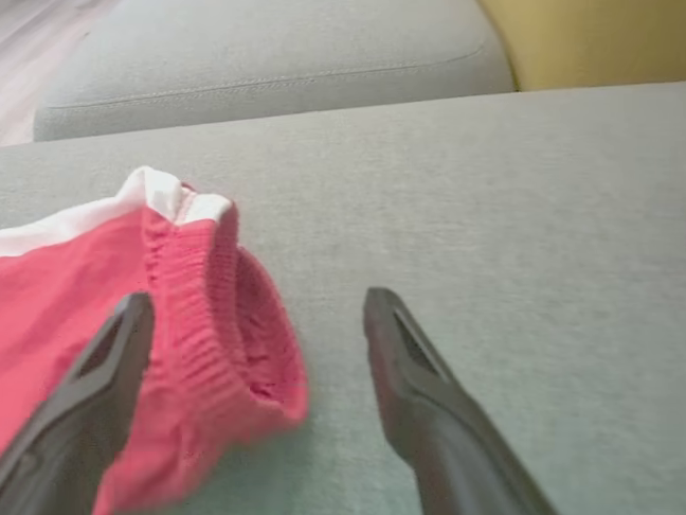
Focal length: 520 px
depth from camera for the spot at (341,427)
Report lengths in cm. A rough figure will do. 19 cm
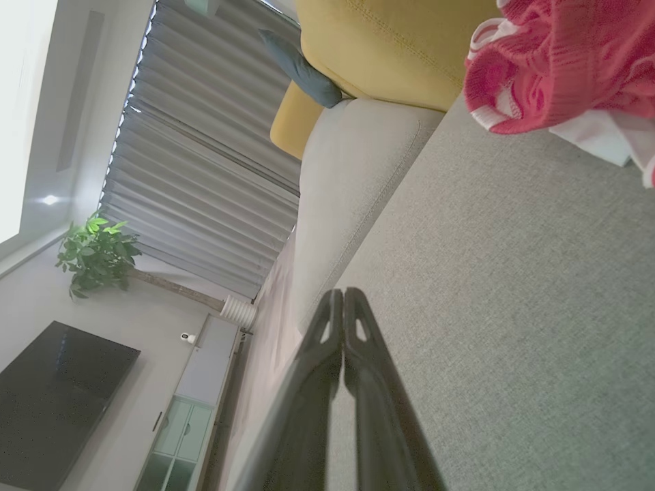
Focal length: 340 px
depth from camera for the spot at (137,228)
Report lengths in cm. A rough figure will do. 405 cm
